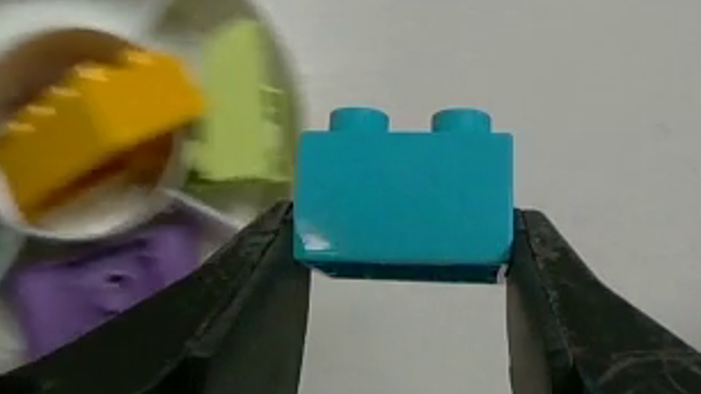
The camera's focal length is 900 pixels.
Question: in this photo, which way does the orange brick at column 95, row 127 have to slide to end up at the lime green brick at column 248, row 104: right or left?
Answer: right

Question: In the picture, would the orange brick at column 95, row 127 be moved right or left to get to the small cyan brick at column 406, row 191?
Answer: right

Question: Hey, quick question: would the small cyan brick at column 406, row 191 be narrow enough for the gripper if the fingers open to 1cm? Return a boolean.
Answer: false

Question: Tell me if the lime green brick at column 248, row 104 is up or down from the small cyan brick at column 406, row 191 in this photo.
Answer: up

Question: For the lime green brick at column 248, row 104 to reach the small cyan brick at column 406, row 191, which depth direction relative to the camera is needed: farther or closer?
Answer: closer

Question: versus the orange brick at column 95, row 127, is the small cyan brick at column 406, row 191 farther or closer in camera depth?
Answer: closer

